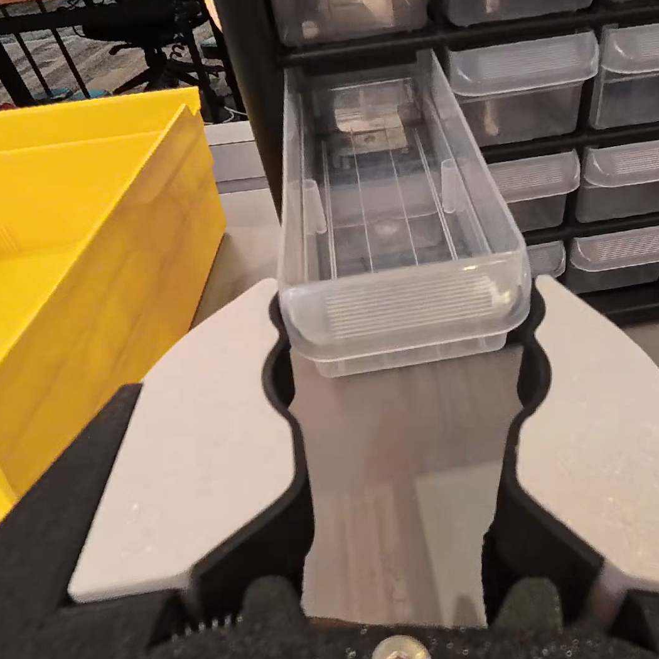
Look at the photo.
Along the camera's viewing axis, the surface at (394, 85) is 183mm out.
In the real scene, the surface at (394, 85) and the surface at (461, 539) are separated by 179mm, point to point.
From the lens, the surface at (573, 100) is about 189mm away.
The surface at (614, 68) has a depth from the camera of 172mm.
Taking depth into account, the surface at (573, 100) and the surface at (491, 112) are 35mm apart.
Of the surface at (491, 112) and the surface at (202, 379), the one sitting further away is the surface at (491, 112).
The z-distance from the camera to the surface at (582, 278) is 250mm.
